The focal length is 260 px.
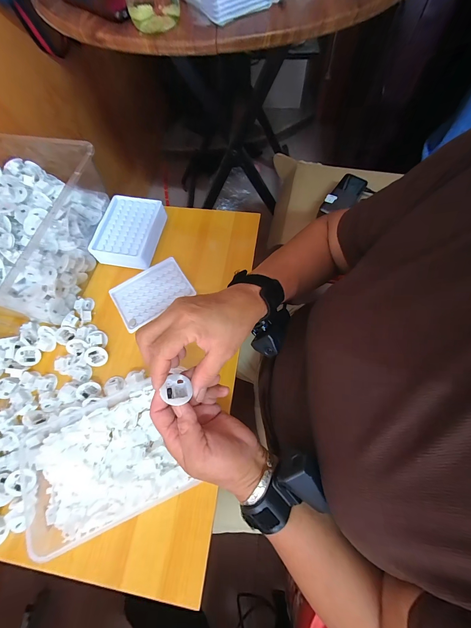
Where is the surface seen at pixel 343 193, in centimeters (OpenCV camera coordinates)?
(23.4, -25.9, 55.5)

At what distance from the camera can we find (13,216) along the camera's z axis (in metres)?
0.411

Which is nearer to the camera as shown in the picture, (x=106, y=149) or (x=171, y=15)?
(x=171, y=15)

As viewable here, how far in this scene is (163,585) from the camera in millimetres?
308

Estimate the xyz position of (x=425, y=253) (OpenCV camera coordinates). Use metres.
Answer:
(0.148, -0.047, 0.200)

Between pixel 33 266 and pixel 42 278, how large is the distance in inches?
0.80

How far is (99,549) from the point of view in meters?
0.332

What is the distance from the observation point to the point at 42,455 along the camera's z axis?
1.124 feet

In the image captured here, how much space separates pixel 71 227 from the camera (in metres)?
0.428

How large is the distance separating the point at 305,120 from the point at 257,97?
42.6 cm

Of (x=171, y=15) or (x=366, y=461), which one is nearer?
(x=366, y=461)

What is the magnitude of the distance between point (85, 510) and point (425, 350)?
416 millimetres

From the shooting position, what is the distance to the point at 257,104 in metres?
1.068

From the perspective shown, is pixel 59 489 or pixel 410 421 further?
pixel 59 489

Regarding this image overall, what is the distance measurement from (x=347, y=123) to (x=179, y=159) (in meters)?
0.796

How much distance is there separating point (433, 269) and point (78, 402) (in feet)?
1.489

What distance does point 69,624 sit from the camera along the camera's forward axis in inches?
25.59

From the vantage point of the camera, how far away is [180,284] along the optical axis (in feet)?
1.515

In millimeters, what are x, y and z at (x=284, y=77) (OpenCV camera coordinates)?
(219, -1055, 1146)

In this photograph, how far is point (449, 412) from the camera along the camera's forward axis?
0.168 meters

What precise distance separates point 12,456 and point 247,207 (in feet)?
3.783

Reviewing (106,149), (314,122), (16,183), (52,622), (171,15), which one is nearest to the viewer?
(171,15)

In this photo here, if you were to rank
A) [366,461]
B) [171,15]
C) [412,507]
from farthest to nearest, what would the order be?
[171,15]
[366,461]
[412,507]
